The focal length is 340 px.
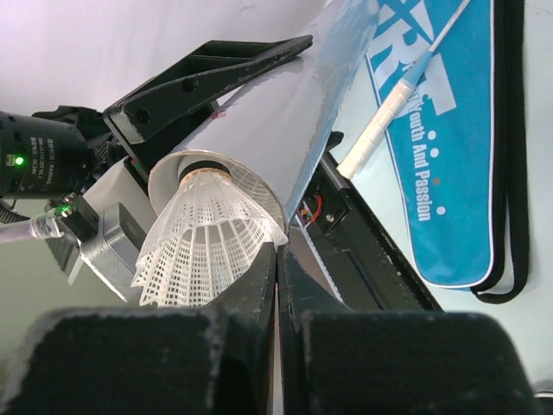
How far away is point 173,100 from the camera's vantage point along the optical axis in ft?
0.61

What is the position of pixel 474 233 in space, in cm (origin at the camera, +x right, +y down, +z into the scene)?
(22.5, 2.8, 38.9)

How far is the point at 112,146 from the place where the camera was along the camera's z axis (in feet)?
0.80

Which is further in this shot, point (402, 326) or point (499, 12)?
point (499, 12)

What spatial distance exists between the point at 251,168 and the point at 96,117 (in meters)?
0.23

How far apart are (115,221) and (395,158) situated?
1.352 ft

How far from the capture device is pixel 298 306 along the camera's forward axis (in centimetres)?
7.9

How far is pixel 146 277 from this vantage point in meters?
0.14

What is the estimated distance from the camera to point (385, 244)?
0.51m

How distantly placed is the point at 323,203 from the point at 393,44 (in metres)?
0.28

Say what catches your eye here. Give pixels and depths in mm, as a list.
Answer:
- tube (284, 112): 168 mm

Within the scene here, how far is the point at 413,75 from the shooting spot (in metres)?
0.46

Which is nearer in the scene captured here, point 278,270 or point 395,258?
point 278,270

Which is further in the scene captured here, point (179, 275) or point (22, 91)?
point (22, 91)

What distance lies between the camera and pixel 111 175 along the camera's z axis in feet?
0.64

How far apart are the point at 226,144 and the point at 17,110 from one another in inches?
28.37

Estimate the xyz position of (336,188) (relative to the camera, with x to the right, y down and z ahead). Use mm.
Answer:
(97, -37, 587)

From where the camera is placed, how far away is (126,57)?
650mm
